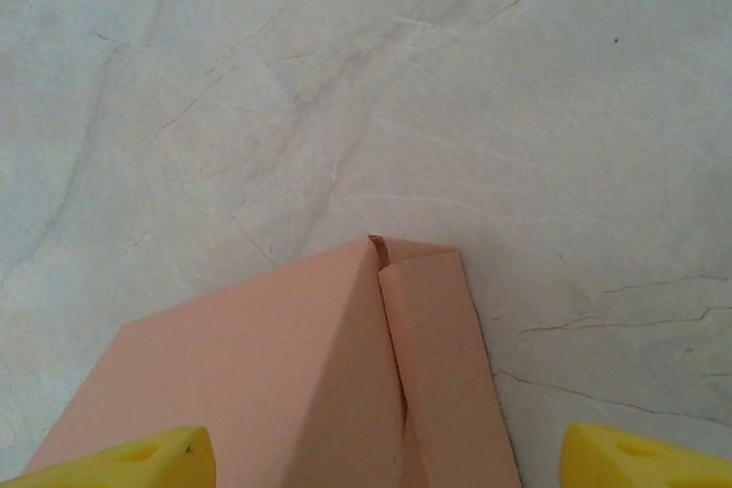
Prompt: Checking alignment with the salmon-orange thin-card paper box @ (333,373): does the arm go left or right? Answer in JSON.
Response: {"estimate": "left"}

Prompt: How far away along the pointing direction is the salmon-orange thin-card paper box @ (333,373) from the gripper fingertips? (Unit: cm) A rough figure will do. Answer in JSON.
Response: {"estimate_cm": 3}

